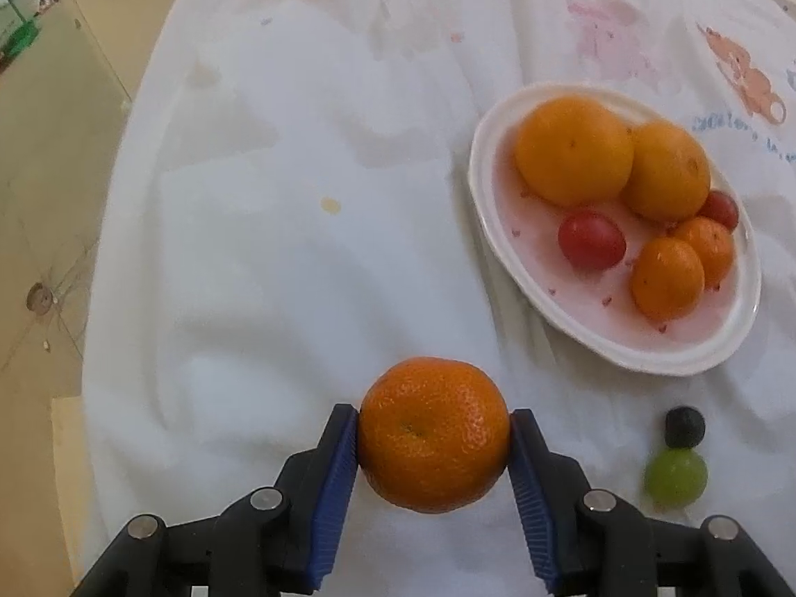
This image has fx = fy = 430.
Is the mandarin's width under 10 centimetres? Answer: yes
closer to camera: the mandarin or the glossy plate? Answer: the mandarin
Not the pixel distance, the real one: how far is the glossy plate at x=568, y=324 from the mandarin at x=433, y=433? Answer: 10.1 centimetres
